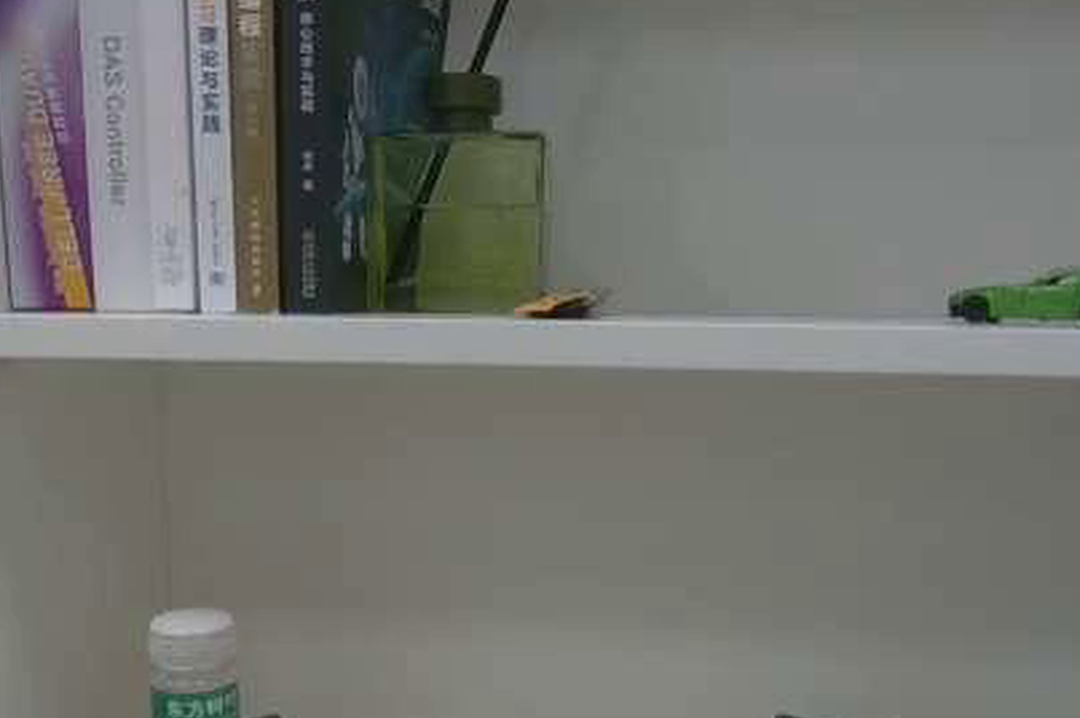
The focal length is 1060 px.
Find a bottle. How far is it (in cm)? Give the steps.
Location: (456, 191)
Edge pixels: (373, 192), (545, 192)
Apparent size = 545 - 373 = 172 px
Real size ≈ 8.6 cm
Distance from the camera = focal length * real size / apparent size = 1060 * 8.6 / 172 = 53.0 cm
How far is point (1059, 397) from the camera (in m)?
0.631
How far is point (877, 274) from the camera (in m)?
0.630
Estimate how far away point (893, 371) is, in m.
0.406
